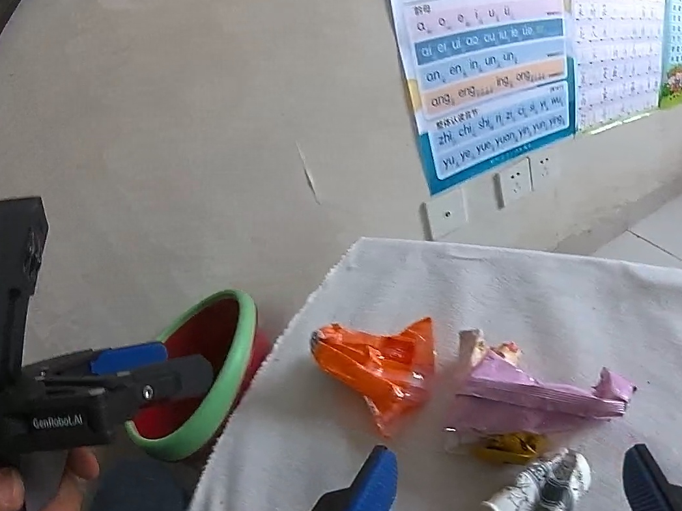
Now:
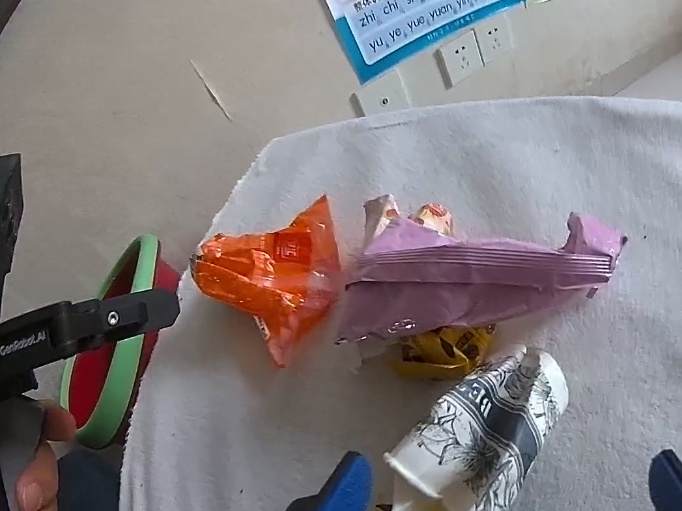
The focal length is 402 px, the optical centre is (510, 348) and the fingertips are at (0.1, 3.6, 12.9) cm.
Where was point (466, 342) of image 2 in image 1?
[530, 441]
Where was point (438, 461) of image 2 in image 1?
[516, 509]
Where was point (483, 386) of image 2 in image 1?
[543, 469]
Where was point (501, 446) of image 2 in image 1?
[550, 505]
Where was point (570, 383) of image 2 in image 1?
[592, 474]
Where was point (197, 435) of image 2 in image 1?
[291, 474]
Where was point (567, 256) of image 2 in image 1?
[600, 399]
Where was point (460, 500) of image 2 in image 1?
out of view
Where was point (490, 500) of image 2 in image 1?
out of view
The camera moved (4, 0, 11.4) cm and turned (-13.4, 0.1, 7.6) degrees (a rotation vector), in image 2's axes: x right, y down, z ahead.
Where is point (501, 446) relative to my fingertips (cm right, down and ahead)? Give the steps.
Same point in image 1: (550, 505)
Lens distortion: too large to triangulate
Estimated depth ≈ 14.1 cm
Right of the camera = (x - centre x) * depth / focal length = (501 - 510) * 14.1 / 402 = -0.3 cm
Down from the camera = (y - centre y) * depth / focal length = (446 - 348) * 14.1 / 402 = 3.4 cm
Offset = (right, down, depth) - fingertips = (-0.3, 3.4, 14.1) - (0.1, 3.6, 12.9) = (-0.4, -0.2, 1.2) cm
Between the fingers? maybe
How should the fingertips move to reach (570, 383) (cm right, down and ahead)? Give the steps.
Same point in image 1: (592, 474)
Lens distortion: too large to triangulate
Estimated depth ≈ 19.6 cm
Right of the camera = (x - centre x) * depth / focal length = (570 - 510) * 19.6 / 402 = 2.9 cm
Down from the camera = (y - centre y) * depth / focal length = (383 - 348) * 19.6 / 402 = 1.7 cm
Offset = (right, down, depth) - fingertips = (2.9, 1.7, 19.6) - (0.1, 3.6, 12.9) = (2.8, -1.9, 6.7) cm
Between the fingers? no
